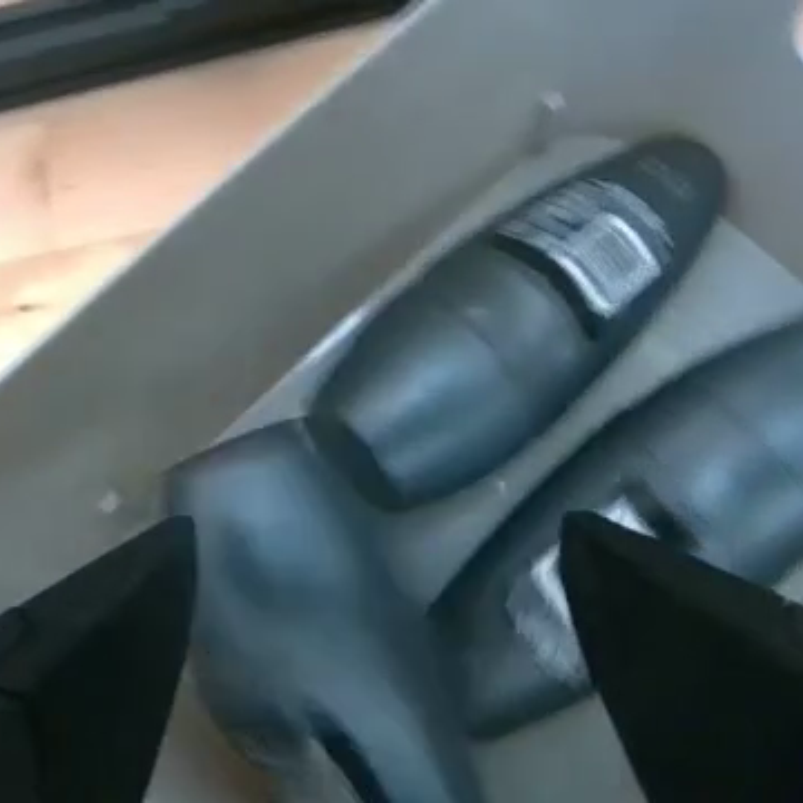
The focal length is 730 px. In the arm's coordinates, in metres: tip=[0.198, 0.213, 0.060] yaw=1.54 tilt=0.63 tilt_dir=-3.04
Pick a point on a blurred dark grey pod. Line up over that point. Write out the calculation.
Blurred dark grey pod: at (284, 585)
Going straight down, the gripper lands at: (390, 549)
Gap right in the image ≈ -0.019 m
Gap up in the image ≈ -0.007 m
Image right, in the arm's axes = (cos(yaw), sin(yaw)) = (cos(1.54), sin(1.54)) = (0.031, 1.000)
Image up, in the arm's axes = (-sin(yaw), cos(yaw)) = (-1.000, 0.031)
Move = gap right · image right + gap up · image up = -0.019 · (0.031, 1.000) + (-0.007) · (-1.000, 0.031) = (0.006, -0.019) m
Goal = tip + move = (0.198, 0.213) + (0.006, -0.019) = (0.204, 0.194) m
Length of the move = √(0.006² + (-0.019)²) = 0.01992 m
Lined up already (within 0.02 m)? 0.01992 < 0.02, so yes
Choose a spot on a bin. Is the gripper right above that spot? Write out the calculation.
Bin: at (52, 449)
Going straight down, the gripper lands at: (390, 549)
Gap right in the image ≈ -0.058 m
Gap up in the image ≈ 0.016 m
Image right, in the arm's axes = (cos(yaw), sin(yaw)) = (cos(1.54), sin(1.54)) = (0.031, 1.000)
Image up, in the arm's axes = (-sin(yaw), cos(yaw)) = (-1.000, 0.031)
Move = gap right · image right + gap up · image up = -0.058 · (0.031, 1.000) + 0.016 · (-1.000, 0.031) = (-0.018, -0.058) m
Goal = tip + move = (0.198, 0.213) + (-0.018, -0.058) = (0.180, 0.155) m
Length of the move = √((-0.018)² + (-0.058)²) = 0.061 m
Lined up (within 0.02 m)? 0.061 ≥ 0.02, so no
